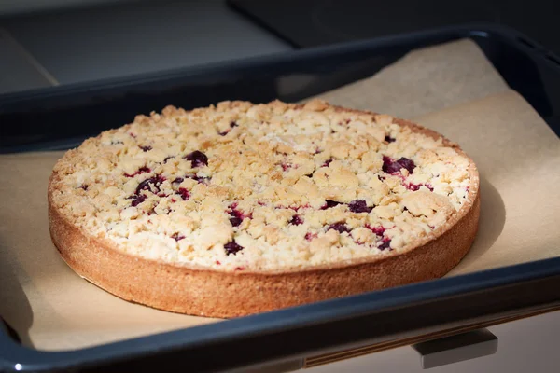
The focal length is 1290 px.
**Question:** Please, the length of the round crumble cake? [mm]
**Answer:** 260

